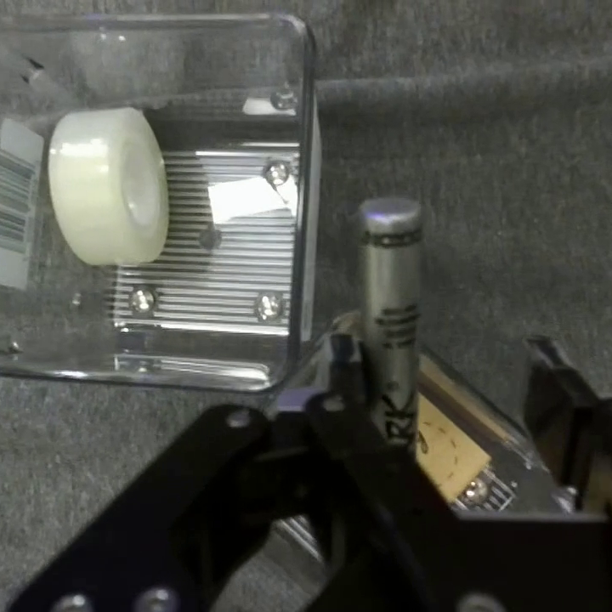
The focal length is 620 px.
open gripper how much for the tape roll? -> 3.8 cm.
Which one is deeper in the image, the grey-white marker or the tape roll? -> The tape roll.
